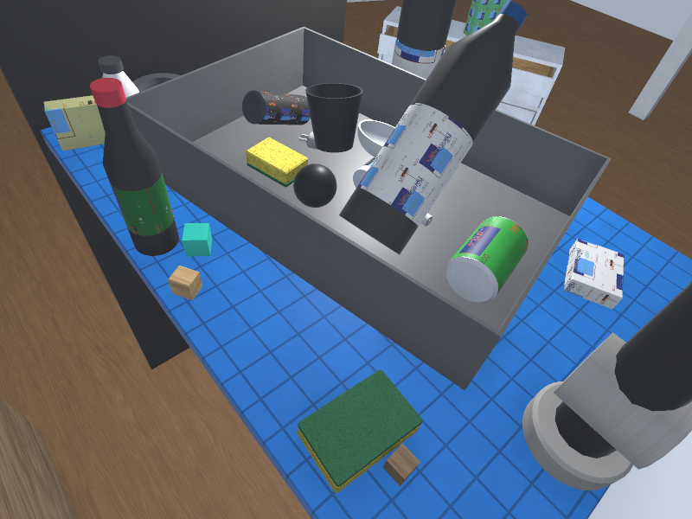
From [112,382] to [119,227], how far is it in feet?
3.08

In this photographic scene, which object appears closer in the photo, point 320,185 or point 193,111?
point 320,185

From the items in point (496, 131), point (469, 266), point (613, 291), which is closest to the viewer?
point (469, 266)

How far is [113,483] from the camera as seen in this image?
119.3cm

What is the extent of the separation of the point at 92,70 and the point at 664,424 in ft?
3.04

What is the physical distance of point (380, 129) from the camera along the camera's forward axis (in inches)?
28.97

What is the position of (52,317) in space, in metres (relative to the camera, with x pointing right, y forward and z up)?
(-0.993, 1.500, -0.197)

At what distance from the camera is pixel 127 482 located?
119.7 cm

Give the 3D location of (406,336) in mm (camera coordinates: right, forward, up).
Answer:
(73, 530, -92)

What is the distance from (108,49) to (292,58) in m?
0.33

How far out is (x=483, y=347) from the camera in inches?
17.91

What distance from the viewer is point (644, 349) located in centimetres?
36.1

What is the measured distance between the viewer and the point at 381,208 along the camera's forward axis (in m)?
0.49

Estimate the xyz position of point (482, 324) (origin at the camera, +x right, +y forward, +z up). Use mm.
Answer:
(134, 437, -64)

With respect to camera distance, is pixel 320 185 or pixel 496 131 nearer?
pixel 320 185

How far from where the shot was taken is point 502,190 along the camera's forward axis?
77.1cm

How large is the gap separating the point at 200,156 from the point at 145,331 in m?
0.86

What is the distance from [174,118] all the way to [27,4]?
248 mm

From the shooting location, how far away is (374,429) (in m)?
0.45

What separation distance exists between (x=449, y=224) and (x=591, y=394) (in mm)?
359

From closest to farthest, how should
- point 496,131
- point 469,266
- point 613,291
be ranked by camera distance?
point 469,266 → point 613,291 → point 496,131

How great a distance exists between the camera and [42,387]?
4.404 feet

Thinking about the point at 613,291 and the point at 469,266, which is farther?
the point at 613,291
